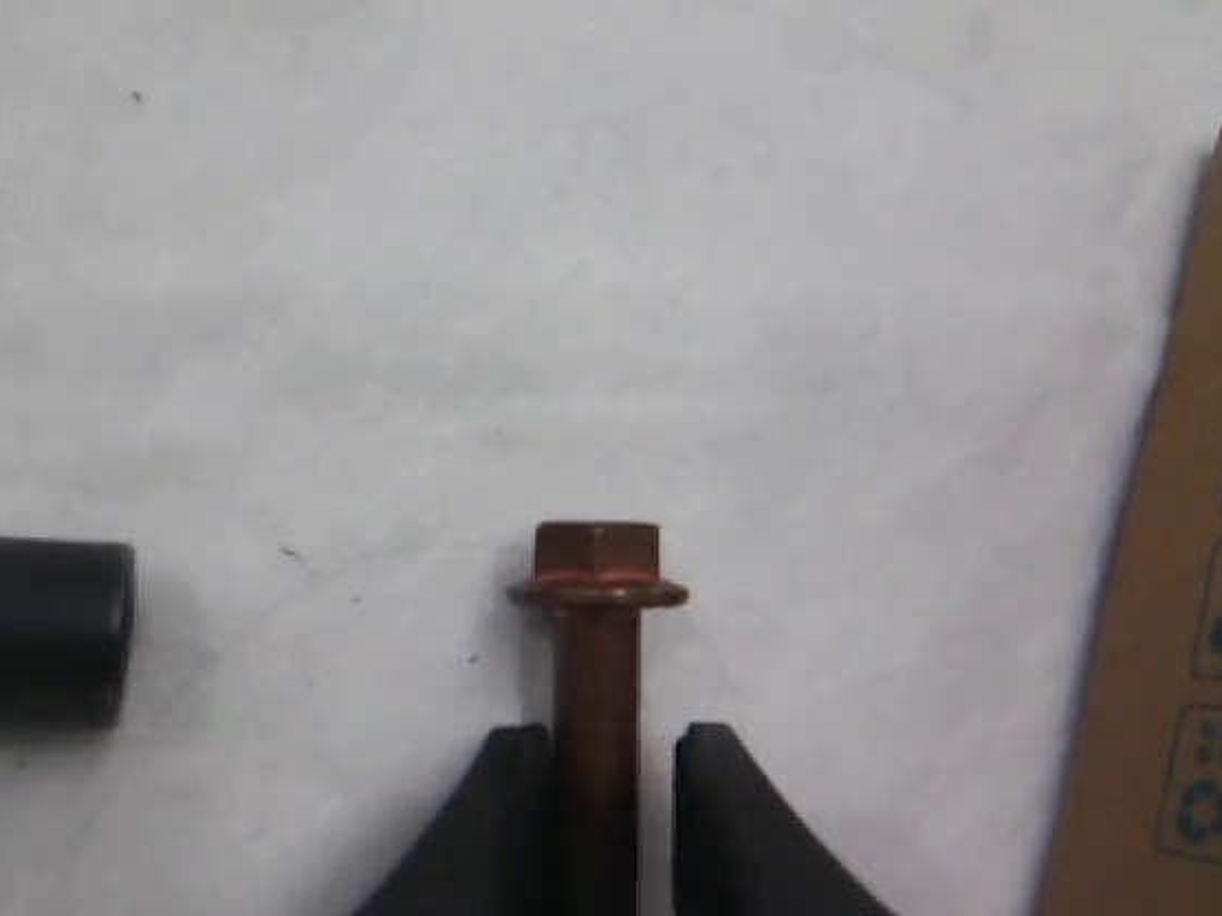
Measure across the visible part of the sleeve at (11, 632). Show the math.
Actual size ≈ 2.0 cm
Endpoints: (9, 729), (14, 537)
Size in pixels = √((14 − 9)² + (729 − 537)²) = 192 px
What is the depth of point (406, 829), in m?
0.12
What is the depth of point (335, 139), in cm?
12.5
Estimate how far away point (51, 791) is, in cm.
10.8
